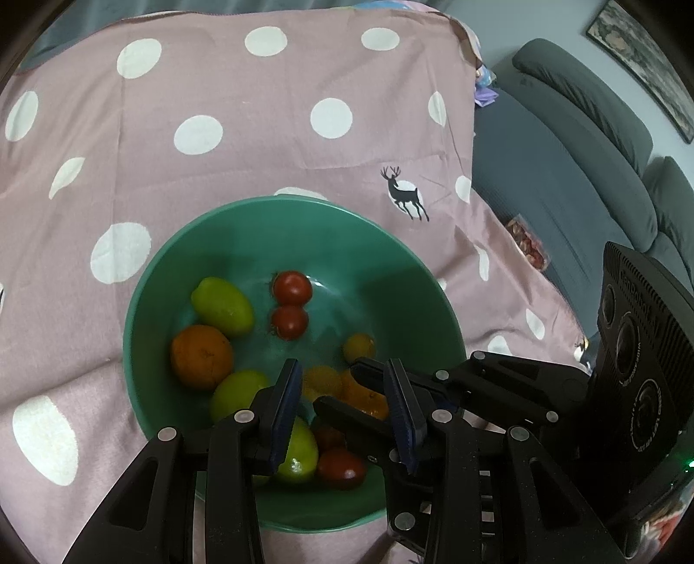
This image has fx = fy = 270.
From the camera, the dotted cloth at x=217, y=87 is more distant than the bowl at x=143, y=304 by 14.6 centimeters.
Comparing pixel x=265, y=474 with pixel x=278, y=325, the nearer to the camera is pixel x=265, y=474.
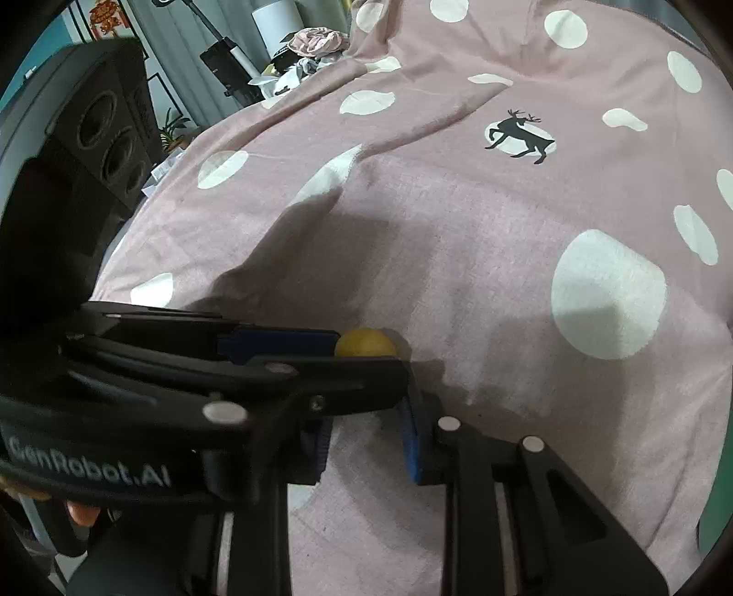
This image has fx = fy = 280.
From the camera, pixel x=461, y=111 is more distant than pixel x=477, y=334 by 10.2 centimeters.
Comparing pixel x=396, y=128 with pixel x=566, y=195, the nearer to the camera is pixel x=566, y=195.
